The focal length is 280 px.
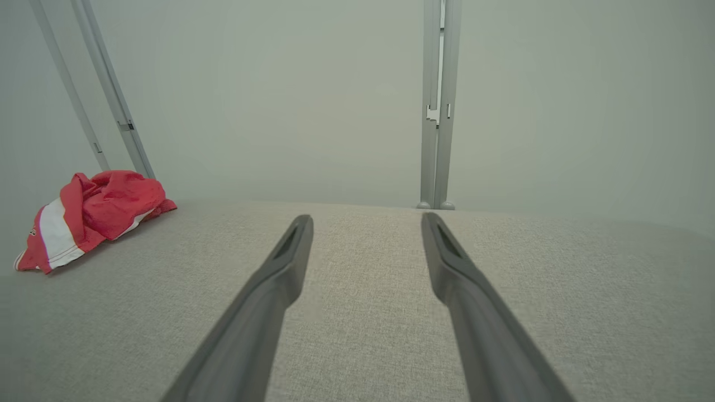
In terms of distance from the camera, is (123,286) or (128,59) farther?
(128,59)

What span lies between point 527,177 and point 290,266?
75.5 centimetres

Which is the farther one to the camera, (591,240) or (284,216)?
(284,216)

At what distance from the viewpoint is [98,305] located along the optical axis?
12.15 inches

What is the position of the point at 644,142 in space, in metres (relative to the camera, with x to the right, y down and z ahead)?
(0.644, -0.130, 0.587)

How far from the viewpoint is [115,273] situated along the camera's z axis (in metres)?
0.360

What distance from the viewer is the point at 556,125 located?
622 millimetres

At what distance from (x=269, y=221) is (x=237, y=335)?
41.4 centimetres

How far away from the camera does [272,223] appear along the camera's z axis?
1.485 ft

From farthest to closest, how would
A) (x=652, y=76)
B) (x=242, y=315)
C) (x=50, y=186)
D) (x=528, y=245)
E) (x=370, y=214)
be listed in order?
1. (x=50, y=186)
2. (x=652, y=76)
3. (x=370, y=214)
4. (x=528, y=245)
5. (x=242, y=315)

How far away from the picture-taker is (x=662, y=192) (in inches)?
24.34

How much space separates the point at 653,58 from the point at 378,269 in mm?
715

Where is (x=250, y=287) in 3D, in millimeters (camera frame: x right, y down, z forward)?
(-29, 24, 76)

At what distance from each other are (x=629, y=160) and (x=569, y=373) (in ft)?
2.154

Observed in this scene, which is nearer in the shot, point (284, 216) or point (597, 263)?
point (597, 263)

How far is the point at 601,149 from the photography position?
61.7cm

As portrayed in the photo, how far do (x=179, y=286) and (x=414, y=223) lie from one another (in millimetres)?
329

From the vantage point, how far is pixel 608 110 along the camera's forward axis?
582 mm

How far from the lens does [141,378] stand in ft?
0.752

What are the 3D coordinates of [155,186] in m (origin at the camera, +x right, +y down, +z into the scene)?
(-0.384, -0.026, 0.513)

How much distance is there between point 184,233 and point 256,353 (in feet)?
1.523

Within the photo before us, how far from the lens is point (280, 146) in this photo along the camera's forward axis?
32.16 inches

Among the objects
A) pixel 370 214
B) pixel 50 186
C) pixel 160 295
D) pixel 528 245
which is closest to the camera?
pixel 160 295
